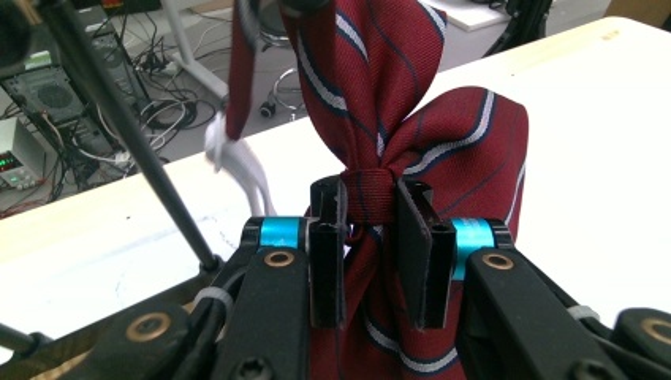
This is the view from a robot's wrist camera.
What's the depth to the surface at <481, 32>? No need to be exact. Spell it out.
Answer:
one thousand eight hundred forty-four millimetres
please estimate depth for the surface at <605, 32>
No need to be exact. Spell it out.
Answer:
four hundred seventy-six millimetres
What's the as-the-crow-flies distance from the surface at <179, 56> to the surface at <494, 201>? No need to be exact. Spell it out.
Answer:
one thousand eight hundred forty-seven millimetres
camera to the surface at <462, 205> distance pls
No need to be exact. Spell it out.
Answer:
one hundred seven millimetres
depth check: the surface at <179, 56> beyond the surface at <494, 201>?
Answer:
yep
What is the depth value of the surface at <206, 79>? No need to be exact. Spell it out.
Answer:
one thousand five hundred fourteen millimetres
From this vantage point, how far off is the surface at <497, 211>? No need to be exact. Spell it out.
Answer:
one hundred eleven millimetres
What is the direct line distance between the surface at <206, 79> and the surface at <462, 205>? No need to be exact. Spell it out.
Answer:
one thousand six hundred eleven millimetres
